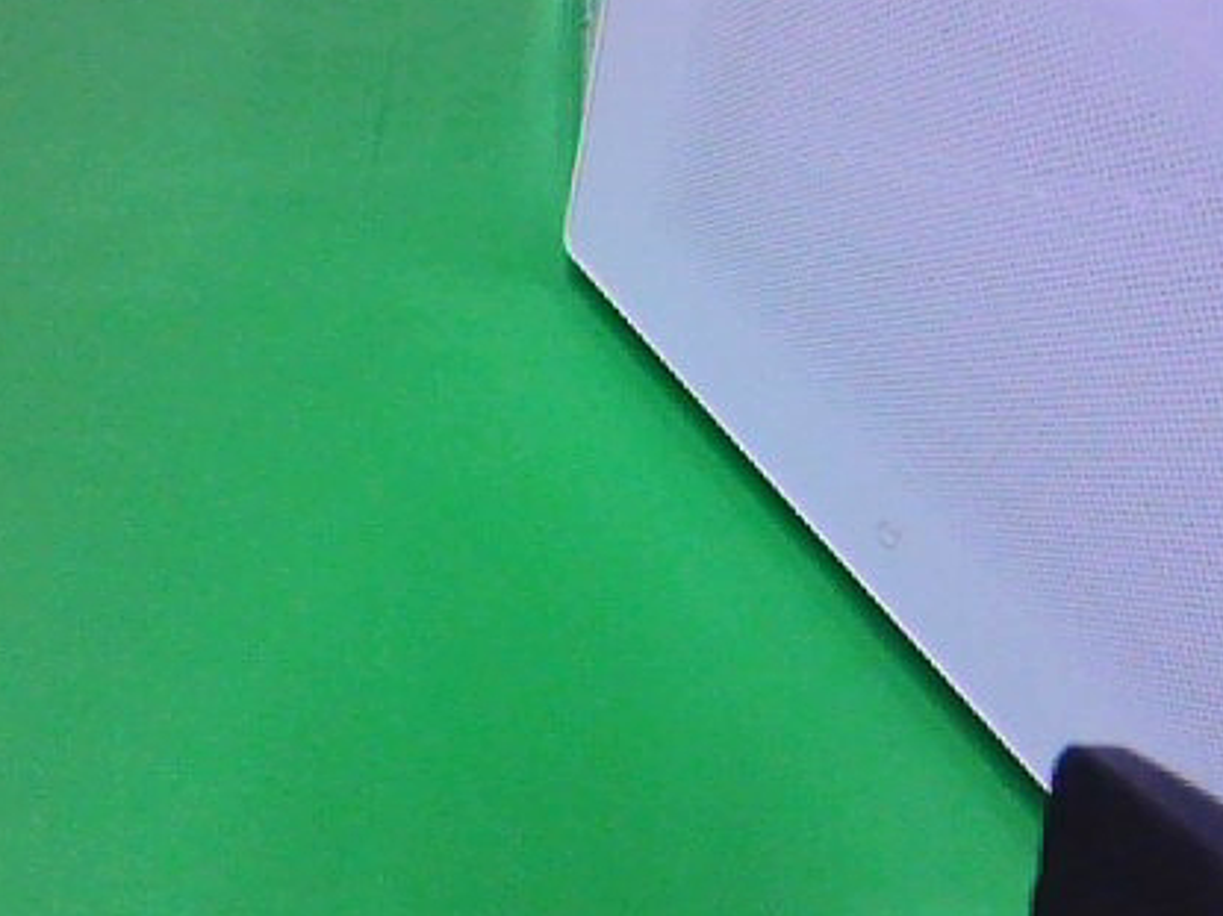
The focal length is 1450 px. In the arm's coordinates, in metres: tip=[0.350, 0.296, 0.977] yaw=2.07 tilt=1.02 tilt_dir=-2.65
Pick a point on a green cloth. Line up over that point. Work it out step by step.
Green cloth: pixel (210, 490)
Going straight down, the gripper lands: below the picture
Offset right in the picture ≈ -0.079 m
Offset up in the picture ≈ 0.235 m
Picture right, in the arm's axes = (cos(yaw), sin(yaw)) = (cos(2.07), sin(2.07)) = (-0.479, 0.878)
Picture up, in the arm's axes = (-sin(yaw), cos(yaw)) = (-0.878, -0.479)
Move = offset right * picture right + offset up * picture up = -0.079 * (-0.479, 0.878) + 0.235 * (-0.878, -0.479) = (-0.168, -0.182) m
Goal = tip + move = (0.350, 0.296) + (-0.168, -0.182) = (0.182, 0.114) m
Length of the move = sqrt((-0.168)^2 + (-0.182)^2) = 0.248 m
Already lined up (within 0.02 m)? 0.248 >= 0.02, so no
